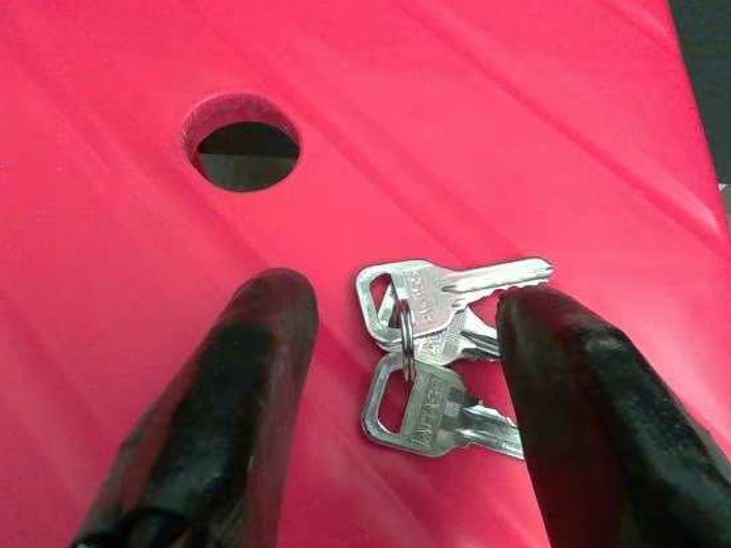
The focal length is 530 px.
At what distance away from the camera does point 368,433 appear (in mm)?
105

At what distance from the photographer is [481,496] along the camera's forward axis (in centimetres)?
10.2

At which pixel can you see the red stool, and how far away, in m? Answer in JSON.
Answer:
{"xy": [501, 120], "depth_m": 0.139}

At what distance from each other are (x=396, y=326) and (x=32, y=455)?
0.077m

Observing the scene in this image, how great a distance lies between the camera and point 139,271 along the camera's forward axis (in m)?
0.119

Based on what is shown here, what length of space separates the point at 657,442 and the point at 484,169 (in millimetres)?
88

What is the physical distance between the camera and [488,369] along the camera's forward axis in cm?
11.5

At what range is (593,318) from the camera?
78mm

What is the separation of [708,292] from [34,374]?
0.485 ft

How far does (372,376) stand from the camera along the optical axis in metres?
0.112

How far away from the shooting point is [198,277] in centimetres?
11.8

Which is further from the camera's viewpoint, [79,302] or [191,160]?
[191,160]

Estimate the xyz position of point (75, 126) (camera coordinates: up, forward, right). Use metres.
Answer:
(0.038, 0.135, -0.074)

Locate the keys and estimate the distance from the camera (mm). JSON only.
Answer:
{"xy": [440, 356], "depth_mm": 113}

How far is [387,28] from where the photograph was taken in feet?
0.501

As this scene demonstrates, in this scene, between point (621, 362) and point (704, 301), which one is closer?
point (621, 362)

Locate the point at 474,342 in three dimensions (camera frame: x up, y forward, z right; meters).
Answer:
(-0.015, 0.115, 0.024)

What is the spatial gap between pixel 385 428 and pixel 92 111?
10.9 centimetres
